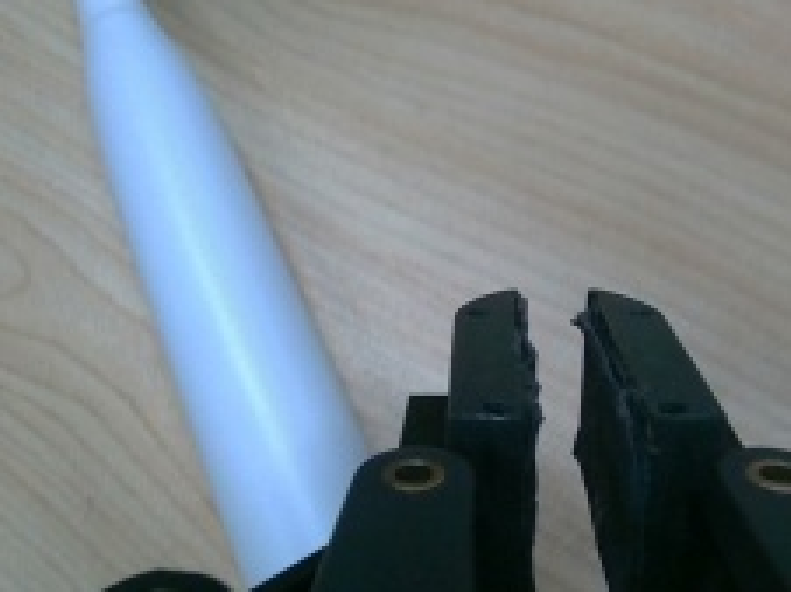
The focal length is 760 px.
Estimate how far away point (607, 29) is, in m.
0.175
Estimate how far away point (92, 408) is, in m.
0.139
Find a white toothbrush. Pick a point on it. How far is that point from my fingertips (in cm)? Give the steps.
Where the fingertips would meet: at (548, 348), depth ≈ 11.2 cm
White toothbrush: at (190, 257), depth ≈ 13.5 cm
Ahead = object depth − fingertip depth = 13.5 − 11.2 = 2.3 cm
Right of the fingertips ≈ -6.2 cm
Down from the fingertips ≈ -1.5 cm
Straight-line distance = √(ahead² + right² + down²) = √(2.3² + (-6.2)² + (-1.5)²) = 6.8 cm
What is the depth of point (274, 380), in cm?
12.5
